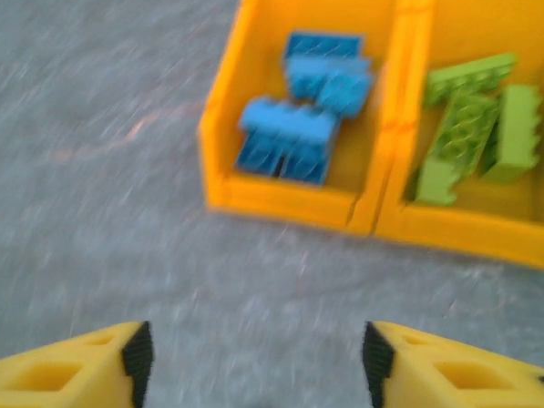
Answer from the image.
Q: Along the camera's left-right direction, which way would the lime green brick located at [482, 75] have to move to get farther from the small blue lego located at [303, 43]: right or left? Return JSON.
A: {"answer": "right"}
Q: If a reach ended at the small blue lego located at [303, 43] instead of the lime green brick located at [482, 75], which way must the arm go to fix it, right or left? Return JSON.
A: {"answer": "right"}
